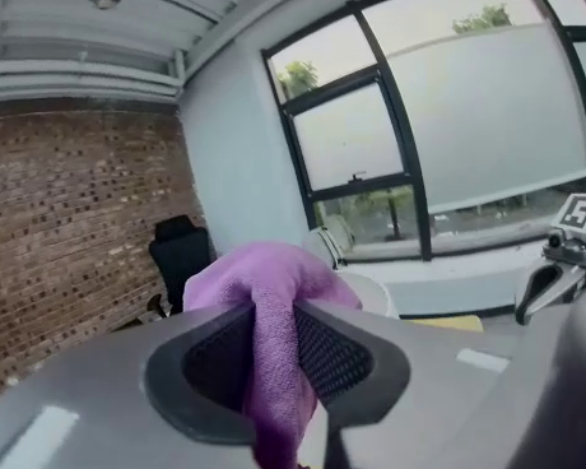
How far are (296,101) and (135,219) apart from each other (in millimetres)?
1770

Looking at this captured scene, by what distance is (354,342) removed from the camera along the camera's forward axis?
75 millimetres

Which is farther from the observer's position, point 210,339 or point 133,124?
point 133,124

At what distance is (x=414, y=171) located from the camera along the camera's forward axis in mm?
1231

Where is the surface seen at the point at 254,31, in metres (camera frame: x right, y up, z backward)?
(-0.281, 1.703, -1.062)

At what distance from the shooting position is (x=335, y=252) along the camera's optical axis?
1.557 m

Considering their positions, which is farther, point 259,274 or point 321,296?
point 321,296

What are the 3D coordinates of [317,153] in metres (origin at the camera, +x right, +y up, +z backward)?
(0.223, 0.683, -1.542)

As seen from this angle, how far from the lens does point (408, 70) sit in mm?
998

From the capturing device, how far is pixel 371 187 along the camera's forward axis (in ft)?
4.708

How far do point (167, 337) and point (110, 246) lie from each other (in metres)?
1.811

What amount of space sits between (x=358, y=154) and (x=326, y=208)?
1.818 ft

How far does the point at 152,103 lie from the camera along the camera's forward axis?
1.418 m

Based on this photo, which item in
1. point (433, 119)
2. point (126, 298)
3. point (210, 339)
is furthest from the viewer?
point (126, 298)

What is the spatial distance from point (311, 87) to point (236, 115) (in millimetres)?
705

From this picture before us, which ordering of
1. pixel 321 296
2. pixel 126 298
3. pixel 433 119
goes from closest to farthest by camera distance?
1. pixel 321 296
2. pixel 433 119
3. pixel 126 298

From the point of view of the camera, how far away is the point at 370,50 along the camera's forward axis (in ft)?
3.395

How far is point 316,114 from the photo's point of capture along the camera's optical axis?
1.418m

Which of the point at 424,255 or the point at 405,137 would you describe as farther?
the point at 424,255

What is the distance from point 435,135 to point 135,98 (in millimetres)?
2676

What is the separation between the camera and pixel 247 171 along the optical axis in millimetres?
1571

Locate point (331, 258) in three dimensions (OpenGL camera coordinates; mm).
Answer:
(305, -188, -1523)

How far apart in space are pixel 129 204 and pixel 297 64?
1.976 metres
